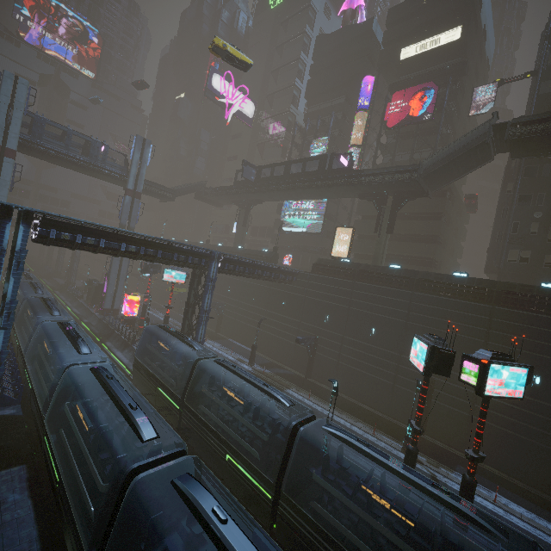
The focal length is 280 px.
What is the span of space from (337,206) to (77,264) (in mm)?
55729

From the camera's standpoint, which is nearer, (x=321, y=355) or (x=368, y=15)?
(x=321, y=355)

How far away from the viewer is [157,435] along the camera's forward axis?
9.29 meters

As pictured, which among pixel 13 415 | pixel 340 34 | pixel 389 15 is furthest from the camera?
pixel 340 34

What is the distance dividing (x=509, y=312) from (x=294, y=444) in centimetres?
1984

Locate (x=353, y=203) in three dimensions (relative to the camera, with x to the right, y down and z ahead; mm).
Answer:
(12391, -11432, 43812)

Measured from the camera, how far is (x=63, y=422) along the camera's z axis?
44.0 ft

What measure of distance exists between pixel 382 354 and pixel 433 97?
33.2 meters

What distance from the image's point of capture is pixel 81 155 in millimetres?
36969

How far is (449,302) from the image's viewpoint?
23719 millimetres

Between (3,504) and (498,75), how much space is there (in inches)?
4549

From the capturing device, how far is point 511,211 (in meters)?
29.1

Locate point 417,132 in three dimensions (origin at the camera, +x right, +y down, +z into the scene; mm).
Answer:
(18731, -18959, 36438)

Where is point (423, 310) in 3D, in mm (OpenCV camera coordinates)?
(13407, 3166, 25016)

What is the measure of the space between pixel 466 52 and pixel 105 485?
5427cm

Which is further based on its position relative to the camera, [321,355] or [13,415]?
[321,355]

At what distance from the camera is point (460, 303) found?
76.2 ft

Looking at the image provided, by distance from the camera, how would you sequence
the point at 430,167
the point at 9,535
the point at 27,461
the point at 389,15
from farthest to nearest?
the point at 389,15
the point at 430,167
the point at 27,461
the point at 9,535

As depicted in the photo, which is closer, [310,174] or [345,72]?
[310,174]

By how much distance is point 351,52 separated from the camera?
46.8 meters

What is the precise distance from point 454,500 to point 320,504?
209 inches

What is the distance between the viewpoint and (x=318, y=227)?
4659cm

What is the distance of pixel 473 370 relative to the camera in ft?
38.5
